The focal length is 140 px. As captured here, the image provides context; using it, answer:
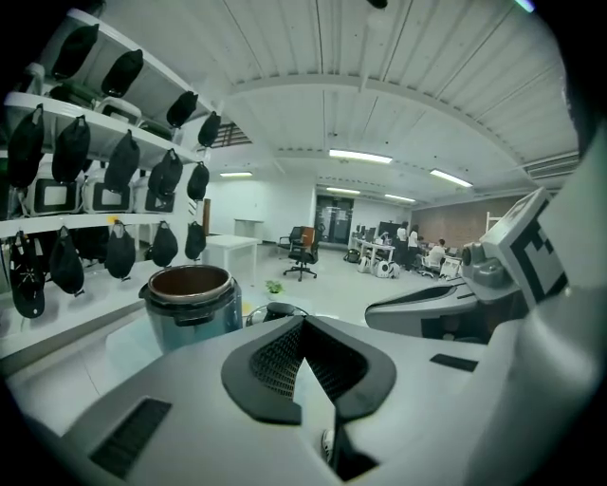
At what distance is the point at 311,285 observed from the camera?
2.54 m

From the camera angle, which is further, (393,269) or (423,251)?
(423,251)

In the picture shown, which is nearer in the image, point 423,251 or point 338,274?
point 338,274

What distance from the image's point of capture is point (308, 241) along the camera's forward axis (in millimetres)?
4165

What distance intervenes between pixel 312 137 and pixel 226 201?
3.47 meters

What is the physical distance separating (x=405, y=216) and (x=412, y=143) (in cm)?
331.4

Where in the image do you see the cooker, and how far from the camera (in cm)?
(192, 305), 23.8 cm

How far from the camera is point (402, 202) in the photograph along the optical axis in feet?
15.60

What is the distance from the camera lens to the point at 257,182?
4.42 metres

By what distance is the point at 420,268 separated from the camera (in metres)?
3.76

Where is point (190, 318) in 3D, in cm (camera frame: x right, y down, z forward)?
(-20.7, 13.6, 21.2)

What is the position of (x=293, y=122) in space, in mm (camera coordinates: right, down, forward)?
(-134, -2203, 2121)

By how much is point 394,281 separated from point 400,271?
1238 mm

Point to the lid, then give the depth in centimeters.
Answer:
(281,310), 45.5 centimeters

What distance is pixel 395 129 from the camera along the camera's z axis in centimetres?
176.5

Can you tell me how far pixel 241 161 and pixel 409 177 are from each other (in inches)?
199.30

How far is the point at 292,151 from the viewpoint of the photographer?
318.5cm

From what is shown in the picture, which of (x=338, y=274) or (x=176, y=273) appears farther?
(x=338, y=274)

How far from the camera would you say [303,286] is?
245.5 centimetres
